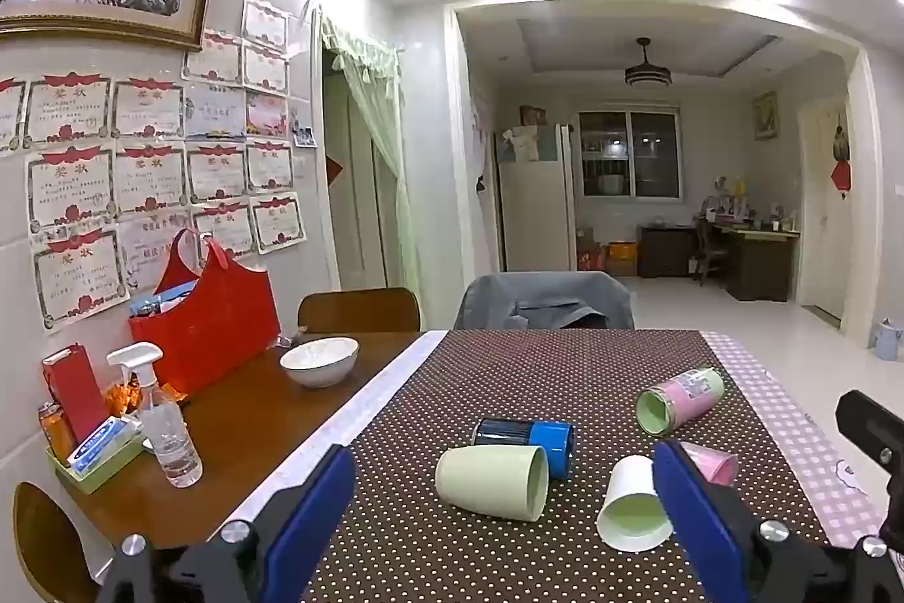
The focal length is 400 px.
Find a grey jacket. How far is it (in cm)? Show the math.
Pixel: (545, 302)
Opposite edges: (460, 301), (630, 299)
Span in pixels = √((630 − 460)² + (301 − 299)²) = 170 px
Real span ≈ 50.2 cm
Depth = focal length × real span / span in pixels = 400 × 50.2 / 170 = 118.1 cm
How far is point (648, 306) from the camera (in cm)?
354.6
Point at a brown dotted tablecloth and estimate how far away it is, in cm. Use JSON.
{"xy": [499, 588], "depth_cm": 30.4}
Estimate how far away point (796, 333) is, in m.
2.605
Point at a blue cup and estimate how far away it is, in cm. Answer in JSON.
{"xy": [532, 436], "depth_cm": 43.3}
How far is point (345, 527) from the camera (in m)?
0.380
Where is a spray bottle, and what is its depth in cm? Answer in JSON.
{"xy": [165, 423], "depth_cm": 40.6}
